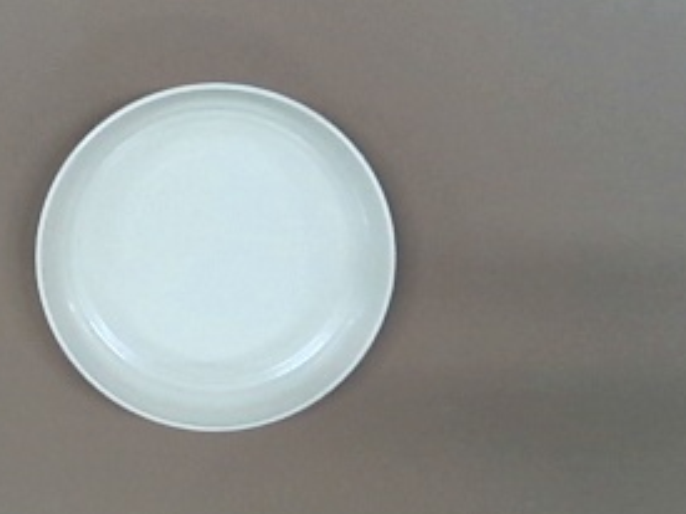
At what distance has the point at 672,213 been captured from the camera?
0.582m

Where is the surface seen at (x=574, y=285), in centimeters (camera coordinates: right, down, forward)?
(13.3, 1.6, 58.5)

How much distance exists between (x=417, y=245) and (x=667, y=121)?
0.155m

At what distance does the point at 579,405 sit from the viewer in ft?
1.979

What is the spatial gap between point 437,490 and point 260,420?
12.4 centimetres

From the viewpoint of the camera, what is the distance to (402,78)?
1.782 feet

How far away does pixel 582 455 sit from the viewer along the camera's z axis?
0.612 m

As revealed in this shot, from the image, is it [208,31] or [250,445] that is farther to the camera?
[250,445]

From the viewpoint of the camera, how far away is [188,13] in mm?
519

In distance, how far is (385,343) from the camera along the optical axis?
578 millimetres

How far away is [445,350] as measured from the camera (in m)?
0.585

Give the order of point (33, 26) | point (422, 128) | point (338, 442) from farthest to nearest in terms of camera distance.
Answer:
1. point (338, 442)
2. point (422, 128)
3. point (33, 26)

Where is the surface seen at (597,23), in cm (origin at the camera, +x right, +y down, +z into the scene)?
(13.8, -12.9, 55.0)

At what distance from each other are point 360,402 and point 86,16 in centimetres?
27.5

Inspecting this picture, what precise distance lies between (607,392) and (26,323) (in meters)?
0.348

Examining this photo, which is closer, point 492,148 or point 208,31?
point 208,31

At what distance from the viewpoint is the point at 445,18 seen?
53.8 cm

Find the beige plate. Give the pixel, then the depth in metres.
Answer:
(215, 258), 0.550 metres
